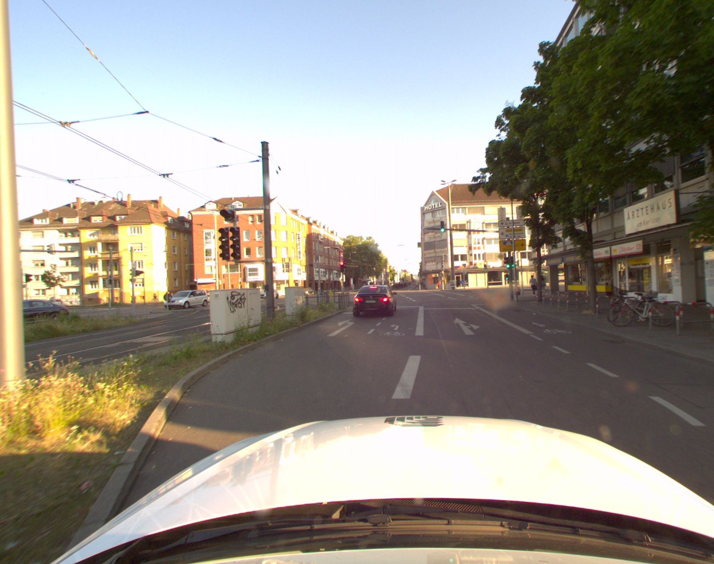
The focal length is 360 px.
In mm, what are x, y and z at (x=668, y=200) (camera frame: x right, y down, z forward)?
(11897, -3061, 11981)

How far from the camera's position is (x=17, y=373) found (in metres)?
5.38

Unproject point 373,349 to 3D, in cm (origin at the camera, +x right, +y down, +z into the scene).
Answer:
(45, 161, 868)

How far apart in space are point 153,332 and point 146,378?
28.2 ft

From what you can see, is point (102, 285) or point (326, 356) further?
point (102, 285)

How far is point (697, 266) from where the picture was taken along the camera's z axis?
535 inches

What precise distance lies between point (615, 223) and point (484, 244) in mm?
49821

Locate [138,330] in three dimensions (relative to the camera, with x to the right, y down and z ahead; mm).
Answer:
(-8418, 1902, 15591)

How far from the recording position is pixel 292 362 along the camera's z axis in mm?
7654

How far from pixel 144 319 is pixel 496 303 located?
21132 millimetres

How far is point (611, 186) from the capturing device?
9269mm

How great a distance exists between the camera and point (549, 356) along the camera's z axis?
696 cm

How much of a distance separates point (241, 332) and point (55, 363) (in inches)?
155

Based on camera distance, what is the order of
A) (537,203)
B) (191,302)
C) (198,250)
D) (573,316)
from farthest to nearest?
(198,250) → (191,302) → (537,203) → (573,316)

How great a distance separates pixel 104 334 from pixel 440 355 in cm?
1325

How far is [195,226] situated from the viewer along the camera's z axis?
7329cm

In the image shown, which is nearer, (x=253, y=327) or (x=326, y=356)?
(x=326, y=356)

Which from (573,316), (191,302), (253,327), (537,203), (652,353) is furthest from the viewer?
(191,302)

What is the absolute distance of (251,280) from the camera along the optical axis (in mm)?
73875

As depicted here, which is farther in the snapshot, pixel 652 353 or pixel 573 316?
pixel 573 316

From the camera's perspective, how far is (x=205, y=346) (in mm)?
9554

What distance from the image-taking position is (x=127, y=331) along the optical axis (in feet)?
50.9

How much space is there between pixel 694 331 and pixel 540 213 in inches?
502
